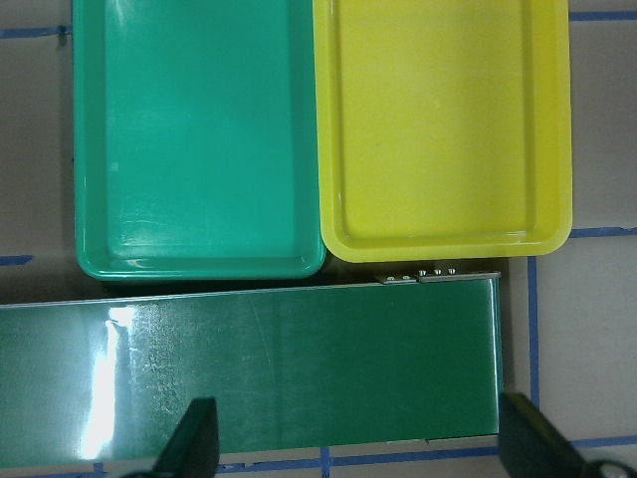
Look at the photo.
Tell me the distance from the camera to point [62, 204]. I need it in inches. No need to be exact. Reply in plain English.
=> Somewhere near 19 inches.
So how far is point [333, 457] from point [304, 48], in inches? No need to be exact. Reply in plain English.
=> About 18 inches, straight-line.
Let me know the depth of point [611, 332]. I need it in inches. No need to be exact. Reply in plain English.
=> Point [611, 332] sits about 21 inches away.
How far does point [258, 40] sit from point [526, 332], in inches? No need to be exact. Reply in plain English.
=> Close to 17 inches.
What's the z-distance of point [333, 457] from the camera, in inches? No need to be exact. Reply in plain English.
=> Close to 20 inches.
What distance separates point [258, 40] from the camera, in inches? No need to be exact. Reply in plain English.
=> Roughly 19 inches from the viewpoint.
What is the Euclidean distance between point [611, 332] and point [62, 204], in inches? No need to be exact. Reply in plain English.
=> approx 25 inches
